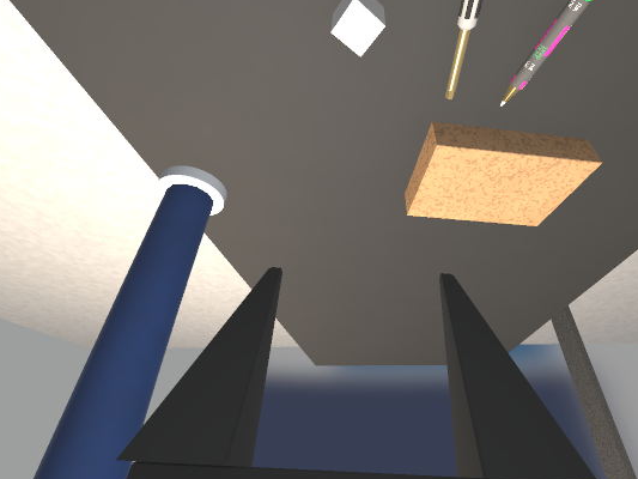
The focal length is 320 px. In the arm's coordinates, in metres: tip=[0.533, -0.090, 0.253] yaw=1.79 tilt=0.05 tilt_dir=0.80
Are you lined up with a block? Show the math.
Block: pixel (358, 19)
Going straight down, the gripper lands at: (360, 31)
Offset right in the picture ≈ -0.002 m
Offset up in the picture ≈ 0.009 m
Picture right, in the arm's axes = (cos(yaw), sin(yaw)) = (cos(1.79), sin(1.79)) = (-0.217, 0.976)
Picture up, in the arm's axes = (-sin(yaw), cos(yaw)) = (-0.976, -0.217)
Move = offset right · picture right + offset up · picture up = -0.002 · (-0.217, 0.976) + 0.009 · (-0.976, -0.217) = (-0.008, -0.004) m
Goal = tip + move = (0.533, -0.090) + (-0.008, -0.004) = (0.525, -0.094) m
Length of the move = √((-0.008)² + (-0.004)²) = 0.009 m
Lined up (within 0.02 m)? 0.009 < 0.02, so yes
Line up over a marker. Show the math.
Marker: pixel (553, 35)
Going straight down, the gripper lands at: (360, 31)
Offset right in the picture ≈ 0.168 m
Offset up in the picture ≈ -0.012 m
Picture right, in the arm's axes = (cos(yaw), sin(yaw)) = (cos(1.79), sin(1.79)) = (-0.217, 0.976)
Picture up, in the arm's axes = (-sin(yaw), cos(yaw)) = (-0.976, -0.217)
Move = offset right · picture right + offset up · picture up = 0.168 · (-0.217, 0.976) + (-0.012) · (-0.976, -0.217) = (-0.025, 0.167) m
Goal = tip + move = (0.533, -0.090) + (-0.025, 0.167) = (0.508, 0.077) m
Length of the move = √((-0.025)² + 0.167²) = 0.169 m
Lined up to begin with (within 0.02 m)? 0.169 ≥ 0.02, so no
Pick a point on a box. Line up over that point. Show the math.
Box: pixel (496, 174)
Going straight down, the gripper lands at: (360, 31)
Offset right in the picture ≈ 0.164 m
Offset up in the picture ≈ -0.153 m
Picture right, in the arm's axes = (cos(yaw), sin(yaw)) = (cos(1.79), sin(1.79)) = (-0.217, 0.976)
Picture up, in the arm's axes = (-sin(yaw), cos(yaw)) = (-0.976, -0.217)
Move = offset right · picture right + offset up · picture up = 0.164 · (-0.217, 0.976) + (-0.153) · (-0.976, -0.217) = (0.114, 0.193) m
Goal = tip + move = (0.533, -0.090) + (0.114, 0.193) = (0.647, 0.103) m
Length of the move = √(0.114² + 0.193²) = 0.224 m
Lined up to begin with (within 0.02 m)? 0.224 ≥ 0.02, so no
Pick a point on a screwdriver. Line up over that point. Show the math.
Screwdriver: pixel (469, 11)
Going straight down, the gripper lands at: (360, 31)
Offset right in the picture ≈ 0.089 m
Offset up in the picture ≈ 0.008 m
Picture right, in the arm's axes = (cos(yaw), sin(yaw)) = (cos(1.79), sin(1.79)) = (-0.217, 0.976)
Picture up, in the arm's axes = (-sin(yaw), cos(yaw)) = (-0.976, -0.217)
Move = offset right · picture right + offset up · picture up = 0.089 · (-0.217, 0.976) + 0.008 · (-0.976, -0.217) = (-0.027, 0.085) m
Goal = tip + move = (0.533, -0.090) + (-0.027, 0.085) = (0.506, -0.005) m
Length of the move = √((-0.027)² + 0.085²) = 0.089 m
Lined up to begin with (within 0.02 m)? 0.089 ≥ 0.02, so no
